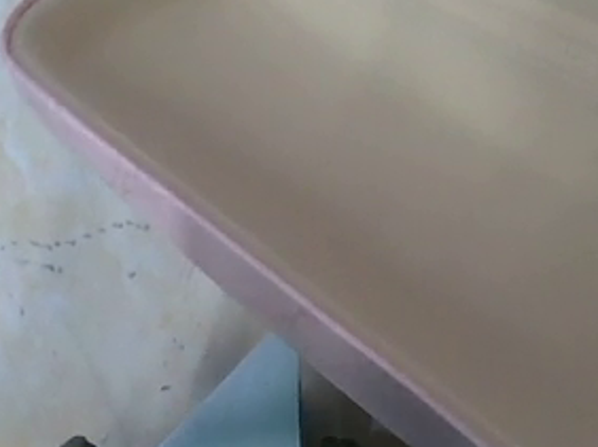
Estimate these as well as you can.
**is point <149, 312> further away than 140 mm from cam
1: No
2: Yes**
2

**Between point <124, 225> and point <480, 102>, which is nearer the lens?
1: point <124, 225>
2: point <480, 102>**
2

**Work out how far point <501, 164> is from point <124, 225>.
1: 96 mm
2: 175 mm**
1

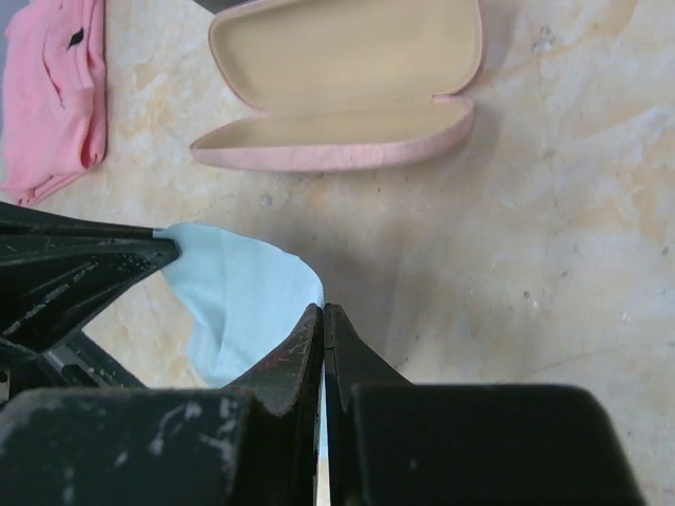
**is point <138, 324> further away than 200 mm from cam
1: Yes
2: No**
1

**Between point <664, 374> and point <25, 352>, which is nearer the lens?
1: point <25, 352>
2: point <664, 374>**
2

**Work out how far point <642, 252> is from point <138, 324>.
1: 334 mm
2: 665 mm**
1

